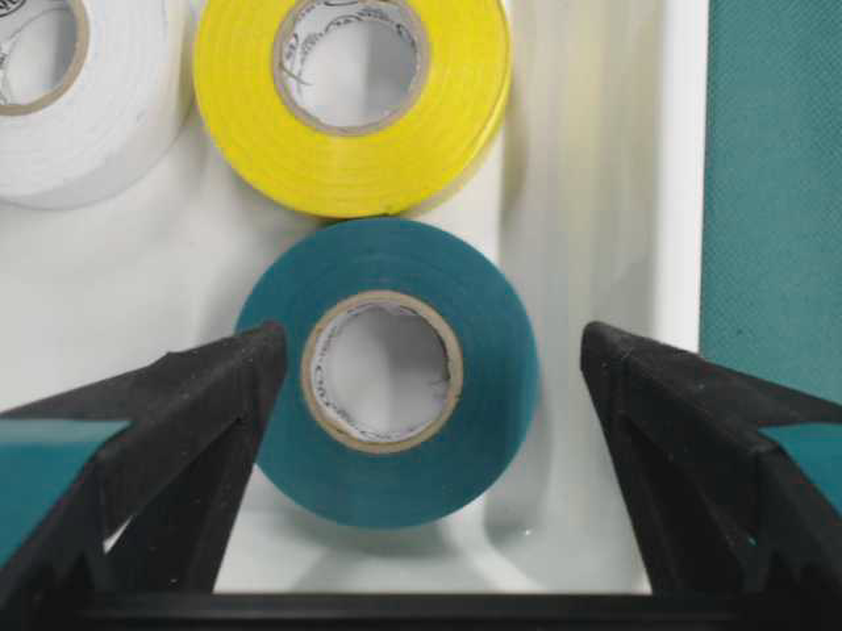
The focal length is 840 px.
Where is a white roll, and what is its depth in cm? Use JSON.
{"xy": [74, 145], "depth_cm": 19.7}
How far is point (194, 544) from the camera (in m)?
0.129
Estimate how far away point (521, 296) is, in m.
0.206
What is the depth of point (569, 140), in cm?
20.6
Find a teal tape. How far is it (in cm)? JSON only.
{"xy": [355, 487], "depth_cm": 18.9}
